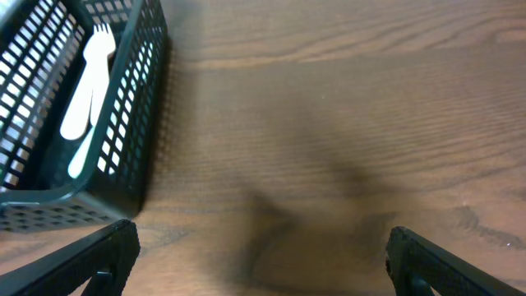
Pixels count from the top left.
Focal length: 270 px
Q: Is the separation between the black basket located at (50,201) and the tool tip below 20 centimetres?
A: yes
